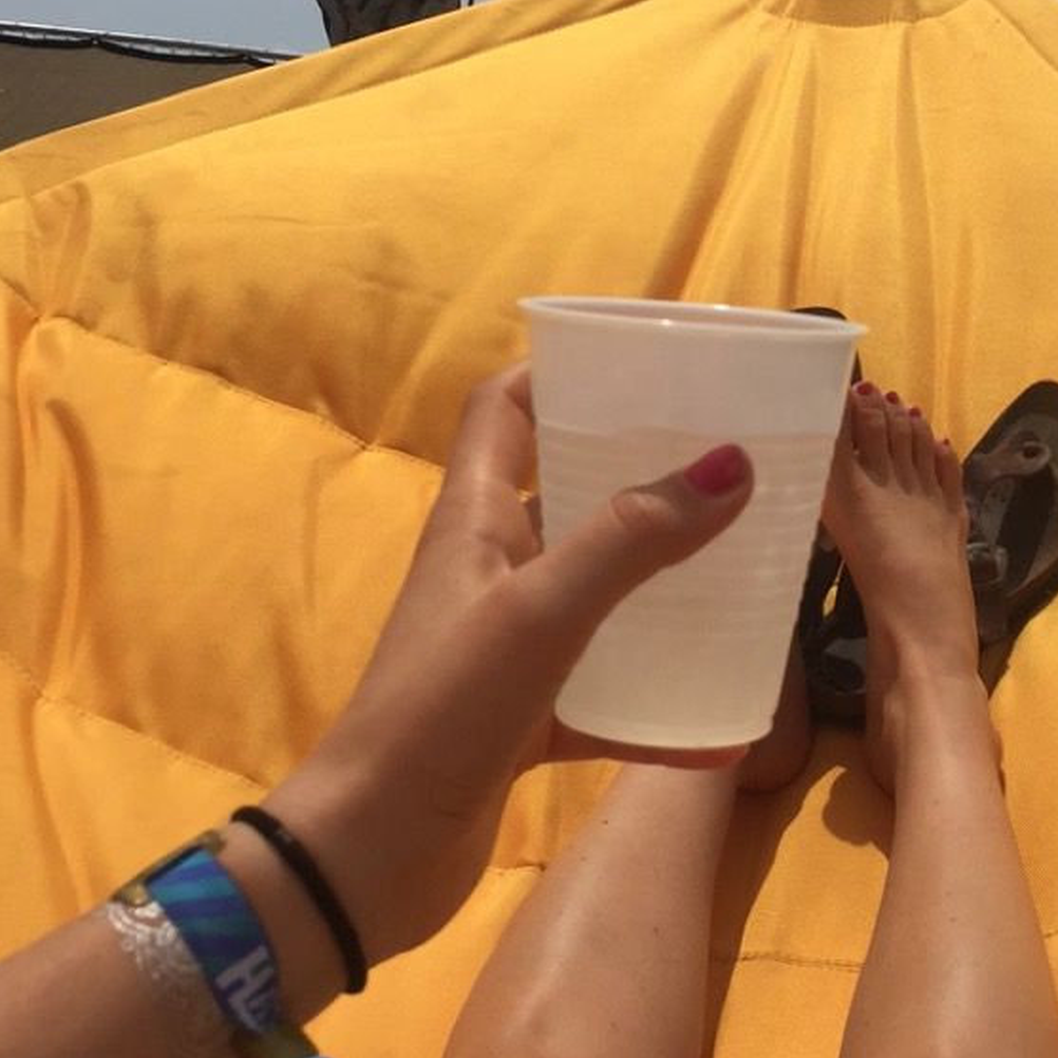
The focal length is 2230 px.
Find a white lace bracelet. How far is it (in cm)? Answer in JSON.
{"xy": [173, 982], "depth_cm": 48.0}
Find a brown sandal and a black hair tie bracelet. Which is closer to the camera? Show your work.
Brown sandal: at (1005, 542), depth ≈ 94.7 cm
Black hair tie bracelet: at (312, 889), depth ≈ 50.1 cm
Compare the depths: 50.1 < 94.7
Answer: black hair tie bracelet
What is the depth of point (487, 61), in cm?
115.1
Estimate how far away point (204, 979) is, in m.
0.482
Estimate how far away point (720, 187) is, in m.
1.082
